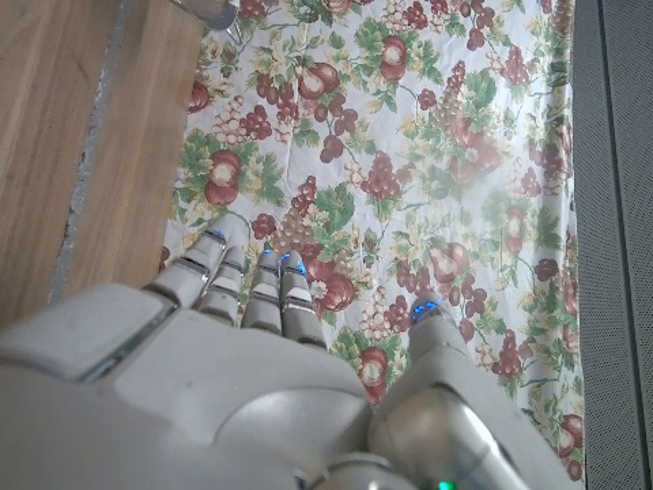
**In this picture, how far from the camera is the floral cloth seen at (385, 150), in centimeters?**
60.4 centimeters

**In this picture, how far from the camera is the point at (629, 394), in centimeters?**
107.8 centimeters

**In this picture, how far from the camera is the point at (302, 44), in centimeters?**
59.5 centimeters

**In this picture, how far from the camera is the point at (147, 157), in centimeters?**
36.0 centimeters

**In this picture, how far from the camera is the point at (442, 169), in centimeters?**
63.0 centimeters

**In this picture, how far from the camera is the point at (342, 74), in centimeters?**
60.5 centimeters

